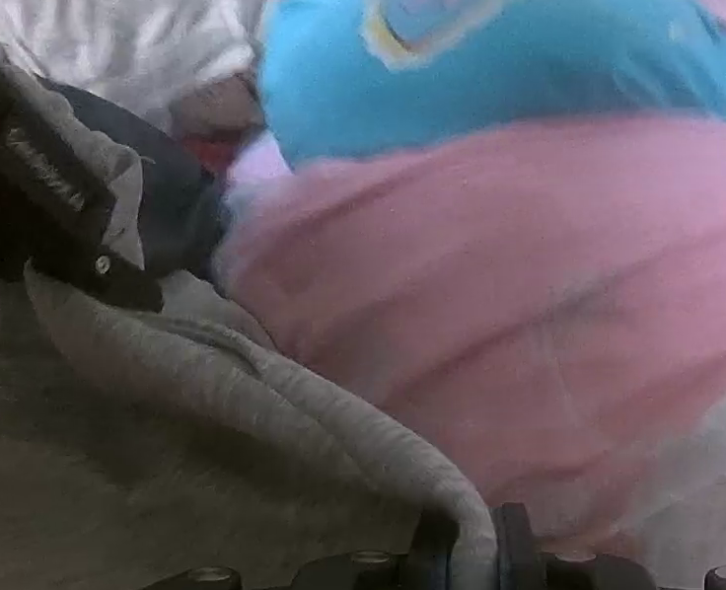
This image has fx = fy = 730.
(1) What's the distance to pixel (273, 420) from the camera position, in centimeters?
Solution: 15.7
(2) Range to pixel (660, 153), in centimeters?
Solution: 26.8
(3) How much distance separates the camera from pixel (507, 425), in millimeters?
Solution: 287
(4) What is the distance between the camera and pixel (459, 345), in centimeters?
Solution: 30.1
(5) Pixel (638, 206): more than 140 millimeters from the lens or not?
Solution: Yes
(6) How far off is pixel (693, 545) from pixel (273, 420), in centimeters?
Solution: 17.4
